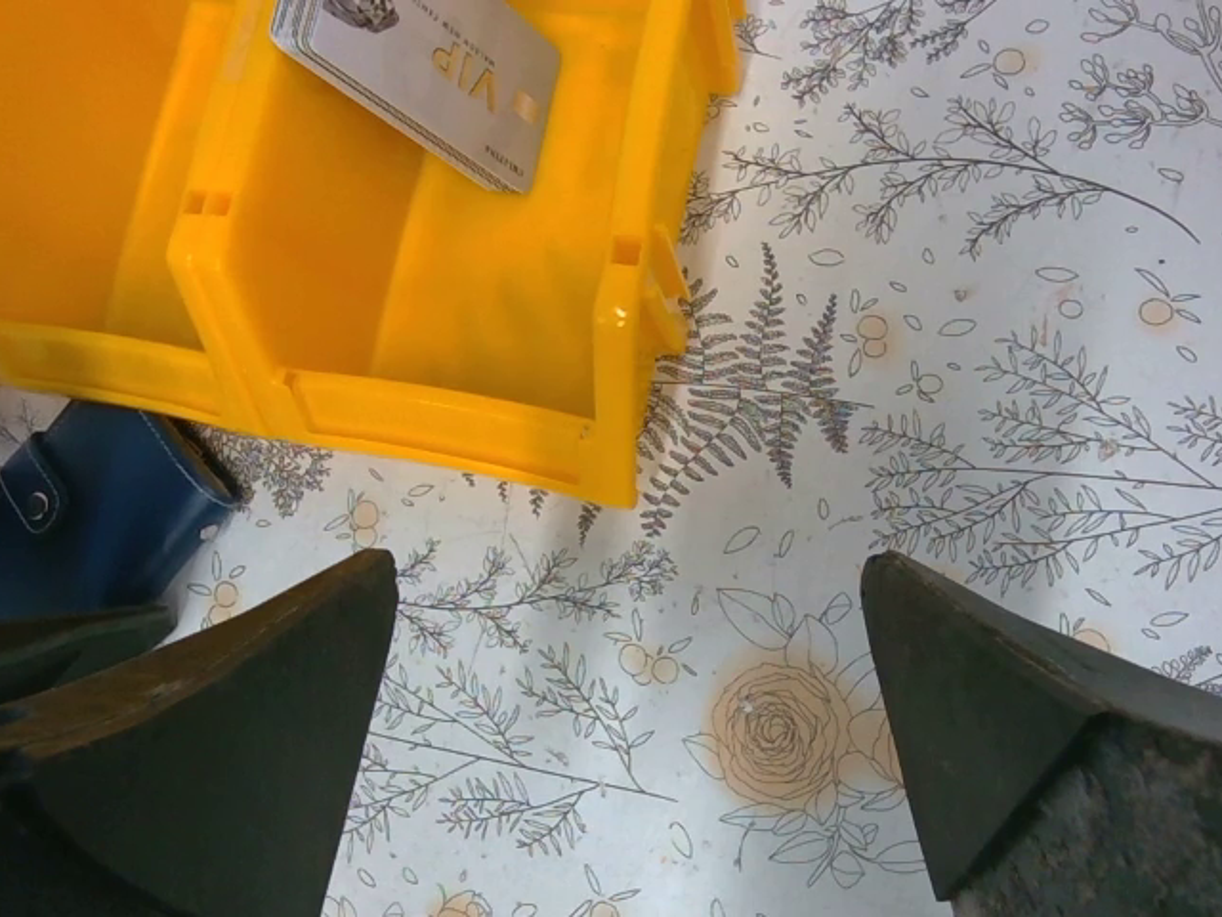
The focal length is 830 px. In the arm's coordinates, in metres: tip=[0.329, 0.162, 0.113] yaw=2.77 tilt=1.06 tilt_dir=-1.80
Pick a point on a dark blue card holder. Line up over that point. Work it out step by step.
Dark blue card holder: at (115, 501)
Going straight down, the gripper lands at: (718, 583)
Error right in the image ≈ -0.202 m
Error up in the image ≈ 0.029 m
Image right, in the arm's axes = (cos(yaw), sin(yaw)) = (cos(2.77), sin(2.77)) = (-0.932, 0.363)
Image up, in the arm's axes = (-sin(yaw), cos(yaw)) = (-0.363, -0.932)
Move = error right * image right + error up * image up = -0.202 * (-0.932, 0.363) + 0.029 * (-0.363, -0.932) = (0.178, -0.100) m
Goal = tip + move = (0.329, 0.162) + (0.178, -0.100) = (0.507, 0.062) m
Distance to move = sqrt(0.178^2 + (-0.100)^2) = 0.204 m
Lined up to begin with (within 0.02 m)? 0.204 >= 0.02, so no
